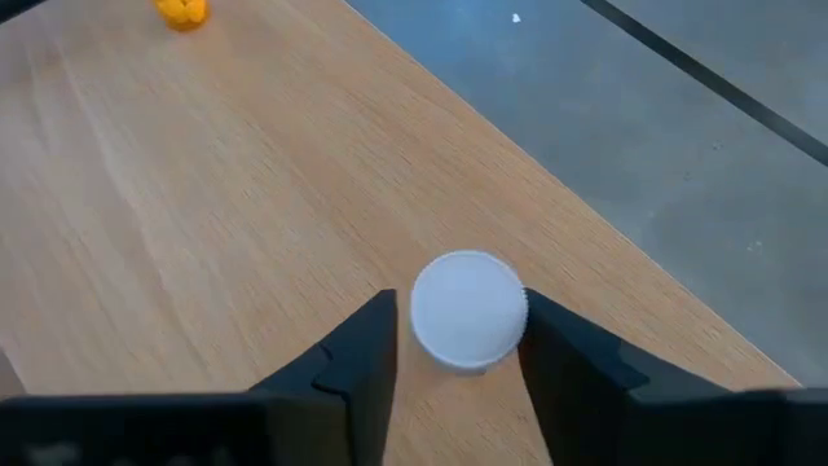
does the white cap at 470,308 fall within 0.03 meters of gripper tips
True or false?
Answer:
true
